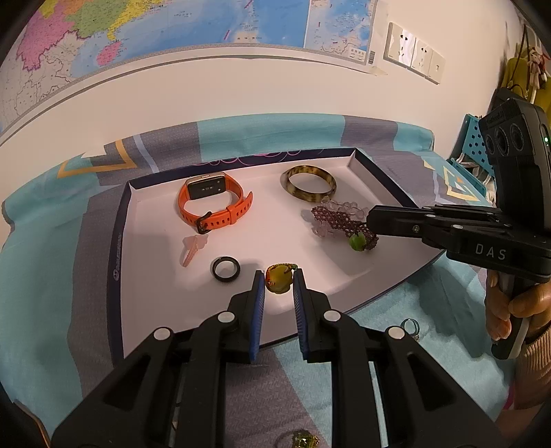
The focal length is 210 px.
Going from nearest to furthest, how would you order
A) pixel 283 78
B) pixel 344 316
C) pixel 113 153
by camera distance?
pixel 344 316, pixel 113 153, pixel 283 78

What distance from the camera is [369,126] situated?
14.53 inches

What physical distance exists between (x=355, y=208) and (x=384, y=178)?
0.243ft

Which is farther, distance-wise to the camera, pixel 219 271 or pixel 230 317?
pixel 219 271

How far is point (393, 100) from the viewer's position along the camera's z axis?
0.361 metres

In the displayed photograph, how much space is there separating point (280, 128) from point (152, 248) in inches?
9.81

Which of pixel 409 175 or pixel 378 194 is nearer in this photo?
pixel 378 194

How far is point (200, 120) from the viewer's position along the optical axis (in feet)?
0.870

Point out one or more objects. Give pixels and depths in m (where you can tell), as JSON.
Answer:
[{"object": "orange silicone smartwatch", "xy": [212, 202], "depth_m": 0.214}, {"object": "plain black ring", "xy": [226, 270]}, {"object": "pale pink translucent clip", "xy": [193, 246], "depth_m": 0.168}, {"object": "mottled brown-and-yellow bangle", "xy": [310, 181]}, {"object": "green-beaded band", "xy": [280, 277]}]

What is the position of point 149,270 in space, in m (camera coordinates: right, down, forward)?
(-0.107, 0.041, 0.151)

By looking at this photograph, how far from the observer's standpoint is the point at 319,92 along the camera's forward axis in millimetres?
301

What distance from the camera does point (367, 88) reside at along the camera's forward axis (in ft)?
1.058

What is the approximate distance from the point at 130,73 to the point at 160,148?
0.121 metres

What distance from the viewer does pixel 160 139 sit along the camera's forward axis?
24.2cm

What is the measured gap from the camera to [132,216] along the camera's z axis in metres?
0.182

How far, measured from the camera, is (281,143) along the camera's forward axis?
1.059ft

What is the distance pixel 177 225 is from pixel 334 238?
0.493 feet

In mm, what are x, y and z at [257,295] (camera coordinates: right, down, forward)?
(-9, 34, 95)
